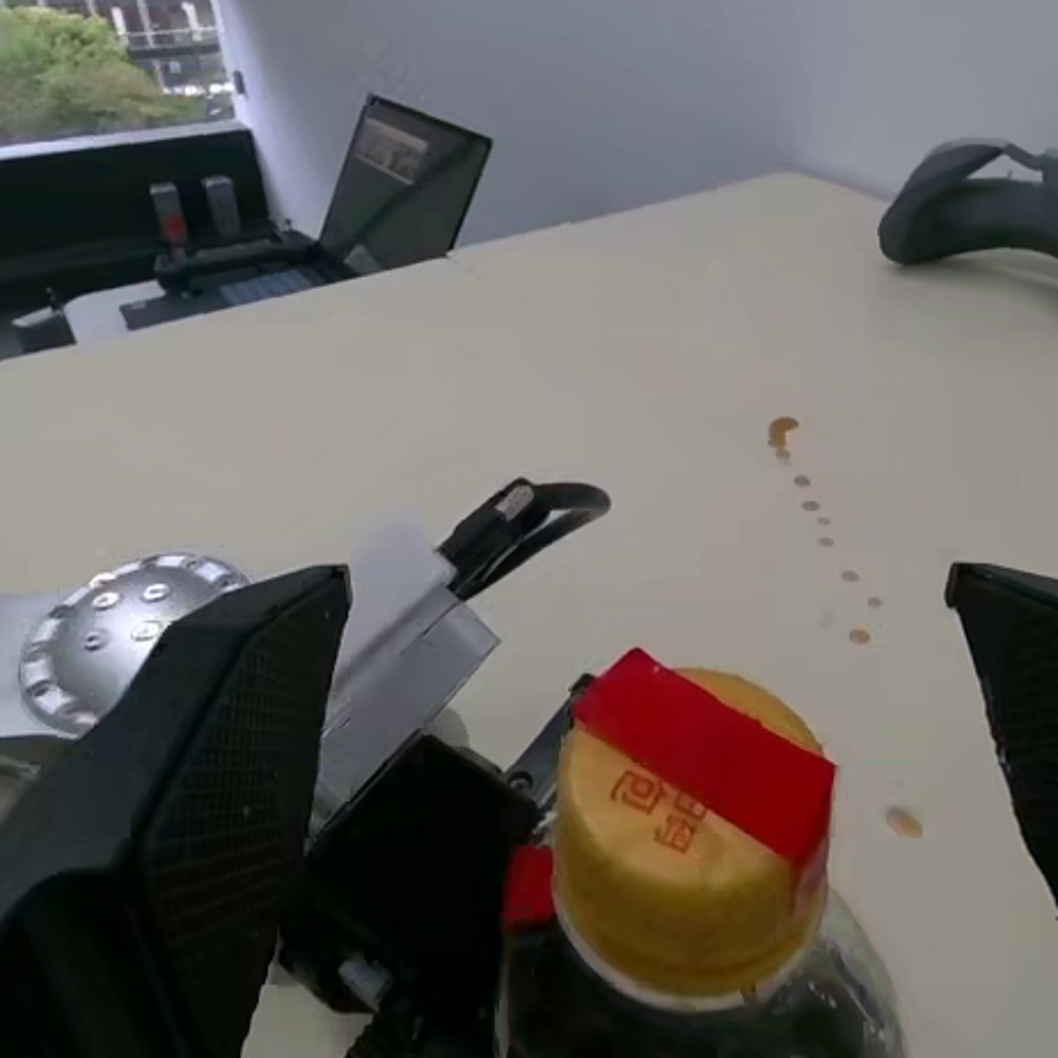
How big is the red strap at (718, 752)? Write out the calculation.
Physical size ≈ 2.9 cm
Opposite edges: (601, 677), (828, 823)
Size in pixels = sqrt((828 - 601)^2 + (823 - 677)^2) = 270 px
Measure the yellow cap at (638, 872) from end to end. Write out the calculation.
Physical size ≈ 2.9 cm
Opposite edges: (557, 820), (782, 966)
Size in pixels = sqrt((782 - 557)^2 + (966 - 820)^2) = 268 px
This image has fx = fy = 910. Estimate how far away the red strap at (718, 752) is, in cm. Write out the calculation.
Distance from the camera = focal length * physical size / size in pixels = 910 * 2.9 / 270 = 9.8 cm
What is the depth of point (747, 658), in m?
0.330
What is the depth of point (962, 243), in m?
0.615
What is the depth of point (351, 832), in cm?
16.4
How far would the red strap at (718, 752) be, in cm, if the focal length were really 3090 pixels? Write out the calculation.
Distance from the camera = focal length * physical size / size in pixels = 3090 * 2.9 / 270 = 33.2 cm
